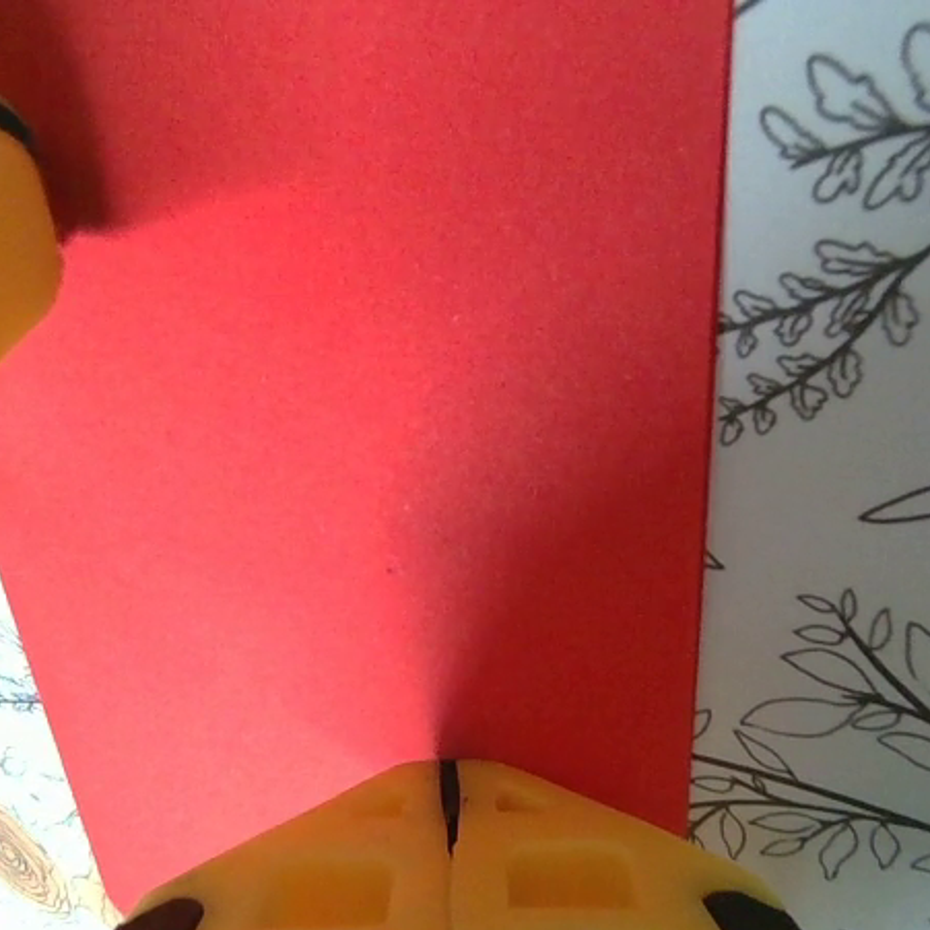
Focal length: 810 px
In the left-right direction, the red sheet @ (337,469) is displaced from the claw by 1.1 cm left.
